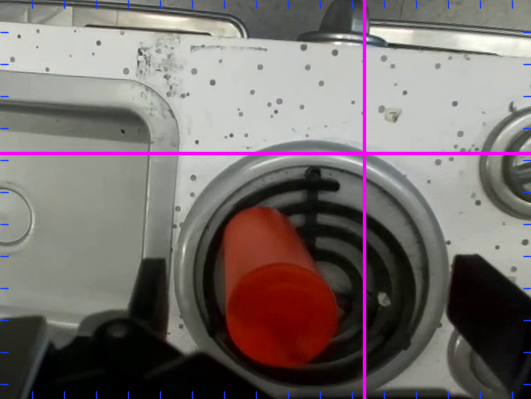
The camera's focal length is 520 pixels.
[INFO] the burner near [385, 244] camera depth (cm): 25.4
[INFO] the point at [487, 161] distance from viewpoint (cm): 25.3
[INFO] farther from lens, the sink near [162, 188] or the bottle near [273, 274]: sink
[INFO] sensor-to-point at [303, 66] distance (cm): 25.6
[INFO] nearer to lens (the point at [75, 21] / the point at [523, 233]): point at [523, 233]
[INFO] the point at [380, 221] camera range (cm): 25.7
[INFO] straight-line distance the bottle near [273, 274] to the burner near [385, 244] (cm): 8.7
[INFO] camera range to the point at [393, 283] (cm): 25.7
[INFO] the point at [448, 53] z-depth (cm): 25.4
